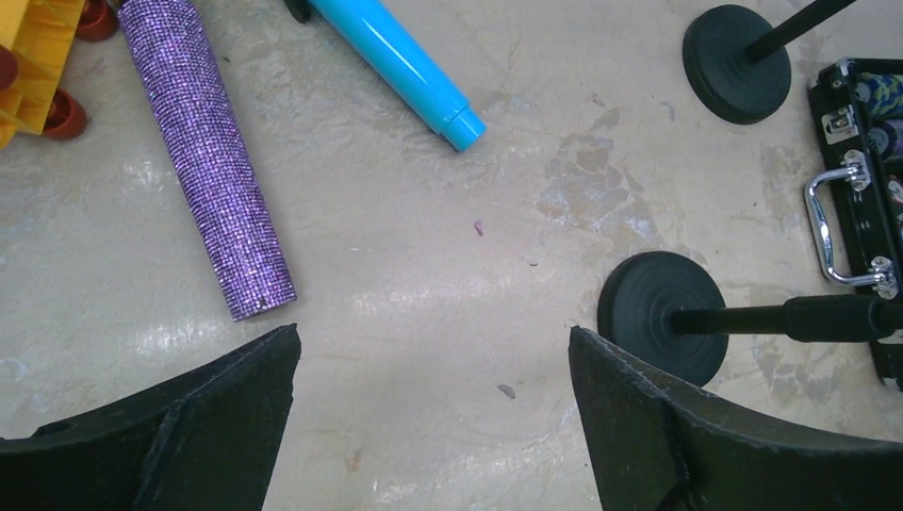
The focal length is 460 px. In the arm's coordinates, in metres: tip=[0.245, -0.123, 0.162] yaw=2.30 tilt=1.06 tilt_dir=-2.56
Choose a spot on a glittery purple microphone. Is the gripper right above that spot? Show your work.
Glittery purple microphone: at (207, 160)
Spot straight below the gripper: (380, 342)
Error right in the image ≈ -0.102 m
Error up in the image ≈ 0.093 m
Image right, in the arm's axes = (cos(yaw), sin(yaw)) = (cos(2.30), sin(2.30)) = (-0.666, 0.746)
Image up, in the arm's axes = (-sin(yaw), cos(yaw)) = (-0.746, -0.666)
Move = error right × image right + error up × image up = -0.102 × (-0.666, 0.746) + 0.093 × (-0.746, -0.666) = (-0.001, -0.138) m
Target = tip + move = (0.245, -0.123) + (-0.001, -0.138) = (0.244, -0.261) m
Length of the move = √((-0.001)² + (-0.138)²) = 0.138 m
Lined up (within 0.02 m)? 0.138 ≥ 0.02, so no
